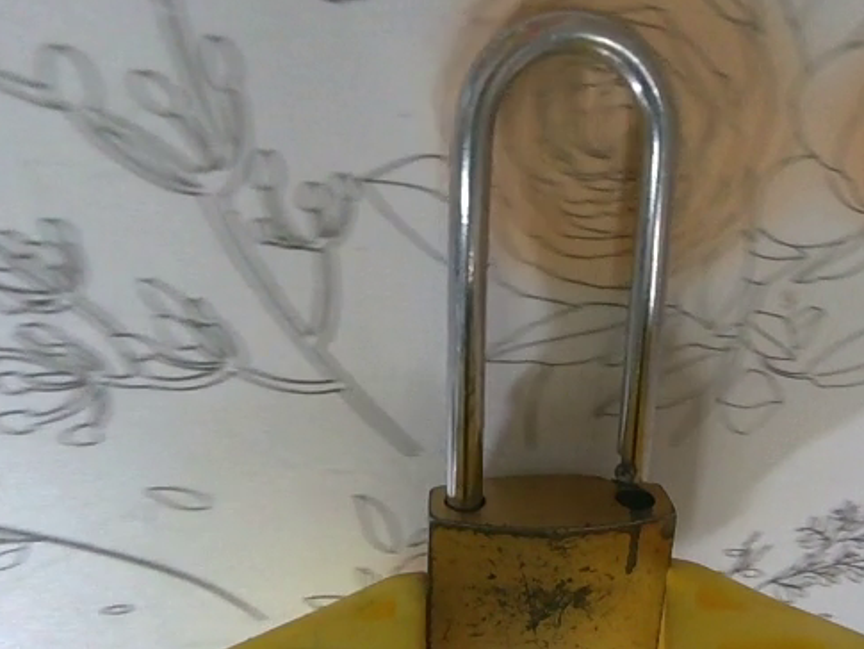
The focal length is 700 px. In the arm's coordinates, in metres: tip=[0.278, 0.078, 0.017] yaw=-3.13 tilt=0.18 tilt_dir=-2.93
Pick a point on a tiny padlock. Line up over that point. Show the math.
Tiny padlock: pixel (547, 573)
Spot straight below the gripper: (539, 607)
Gap right in the image ≈ -0.001 m
Gap up in the image ≈ 0.014 m
Image right, in the arm's axes = (cos(yaw), sin(yaw)) = (cos(-3.13), sin(-3.13)) = (-1.000, -0.012)
Image up, in the arm's axes = (-sin(yaw), cos(yaw)) = (0.012, -1.000)
Move = gap right × image right + gap up × image up = -0.001 × (-1.000, -0.012) + 0.014 × (0.012, -1.000) = (0.001, -0.014) m
Target = tip + move = (0.278, 0.078) + (0.001, -0.014) = (0.279, 0.064) m
Distance to move = √(0.001² + (-0.014)²) = 0.014 m
Lined up before moving (within 0.02 m)? 0.014 < 0.02, so yes
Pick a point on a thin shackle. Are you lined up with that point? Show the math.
Thin shackle: pixel (547, 34)
Spot straight below the gripper: (539, 607)
Gap right in the image ≈ 0.002 m
Gap up in the image ≈ 0.071 m
Image right, in the arm's axes = (cos(yaw), sin(yaw)) = (cos(-3.13), sin(-3.13)) = (-1.000, -0.012)
Image up, in the arm's axes = (-sin(yaw), cos(yaw)) = (0.012, -1.000)
Move = gap right × image right + gap up × image up = 0.002 × (-1.000, -0.012) + 0.071 × (0.012, -1.000) = (-0.001, -0.071) m
Target = tip + move = (0.278, 0.078) + (-0.001, -0.071) = (0.277, 0.007) m
Distance to move = √((-0.001)² + (-0.071)²) = 0.071 m
Lined up (within 0.02 m)? 0.071 ≥ 0.02, so no
